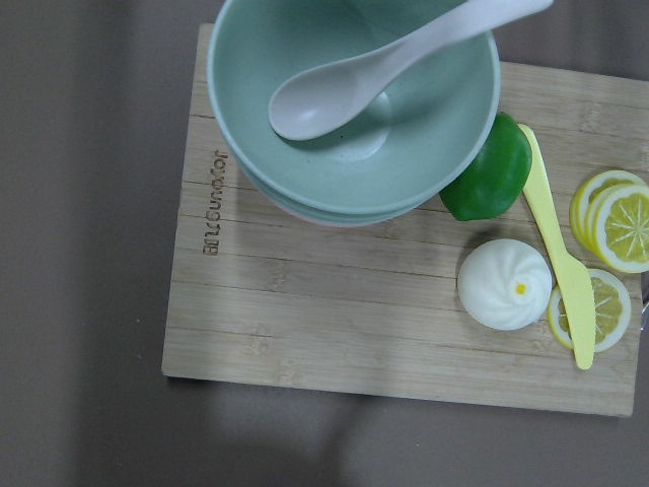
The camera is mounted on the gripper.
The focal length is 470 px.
Would the point at (188,462) be more than 0.2 m from the camera in this shot? Reply YES or NO.
=> YES.
Range to the point at (419,114)? In meters, please. Roughly is fine. Digits only.
=> 0.26
How far back from the lens is the point at (420,318)? In meters, please. Roughly is fine. Digits only.
=> 0.33
If I'm looking through this camera, how far away is the point at (146,134)? In meters, please. Roughly is fine. Digits only.
=> 0.33
the depth at the point at (583,466)? In meters, please. Roughly is fine. Digits only.
=> 0.34
